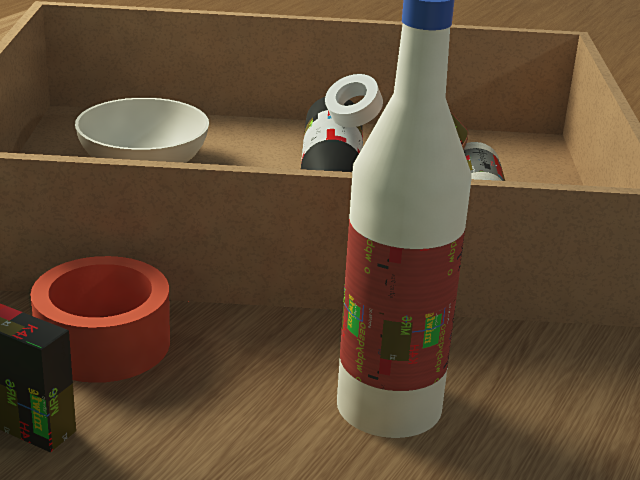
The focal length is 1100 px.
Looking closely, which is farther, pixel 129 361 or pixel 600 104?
pixel 600 104

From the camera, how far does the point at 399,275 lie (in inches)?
27.51

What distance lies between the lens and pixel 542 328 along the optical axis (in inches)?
35.14

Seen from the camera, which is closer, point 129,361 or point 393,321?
point 393,321

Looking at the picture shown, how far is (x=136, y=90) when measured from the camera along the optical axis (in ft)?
4.041

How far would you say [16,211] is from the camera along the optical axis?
34.15 inches

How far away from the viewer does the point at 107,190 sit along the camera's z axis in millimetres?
856

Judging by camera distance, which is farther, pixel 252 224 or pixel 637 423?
pixel 252 224

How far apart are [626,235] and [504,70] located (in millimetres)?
393

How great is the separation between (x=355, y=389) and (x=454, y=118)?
1.294ft

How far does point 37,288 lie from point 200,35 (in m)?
0.467

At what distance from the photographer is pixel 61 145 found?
1.151m

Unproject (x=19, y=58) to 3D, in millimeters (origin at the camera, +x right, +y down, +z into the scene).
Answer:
(-304, -183, 1112)

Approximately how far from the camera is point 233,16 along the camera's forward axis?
1.187 metres

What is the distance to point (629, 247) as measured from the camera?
2.842ft

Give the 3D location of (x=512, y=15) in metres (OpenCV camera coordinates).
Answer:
(0.713, -0.831, 4.075)

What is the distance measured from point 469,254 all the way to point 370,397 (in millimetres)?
178

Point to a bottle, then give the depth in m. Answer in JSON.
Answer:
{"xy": [405, 242], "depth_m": 0.687}
